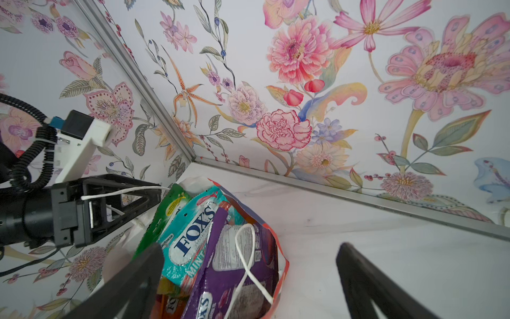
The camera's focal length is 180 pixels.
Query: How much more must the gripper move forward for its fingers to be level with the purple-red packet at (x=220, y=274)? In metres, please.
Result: 0.063 metres.
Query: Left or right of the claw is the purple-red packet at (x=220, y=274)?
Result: Left.
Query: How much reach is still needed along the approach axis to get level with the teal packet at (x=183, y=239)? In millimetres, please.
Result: 116 millimetres.
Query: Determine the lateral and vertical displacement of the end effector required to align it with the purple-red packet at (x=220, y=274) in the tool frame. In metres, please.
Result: 0.030 metres left, 0.124 metres down.
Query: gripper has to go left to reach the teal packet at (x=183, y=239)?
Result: Yes.
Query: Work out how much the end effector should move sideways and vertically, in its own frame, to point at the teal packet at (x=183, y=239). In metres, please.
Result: 0.092 metres left, 0.137 metres down.
